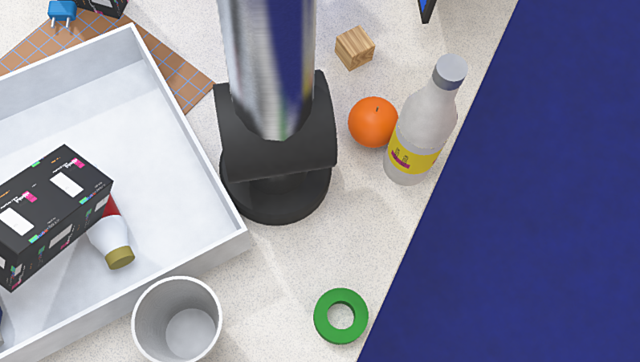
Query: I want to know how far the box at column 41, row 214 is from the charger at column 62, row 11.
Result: around 35.6 cm
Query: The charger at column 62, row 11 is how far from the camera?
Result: around 81.5 cm
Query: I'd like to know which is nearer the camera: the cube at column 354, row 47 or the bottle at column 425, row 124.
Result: the bottle
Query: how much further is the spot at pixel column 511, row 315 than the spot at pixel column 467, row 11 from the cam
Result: around 50.5 cm
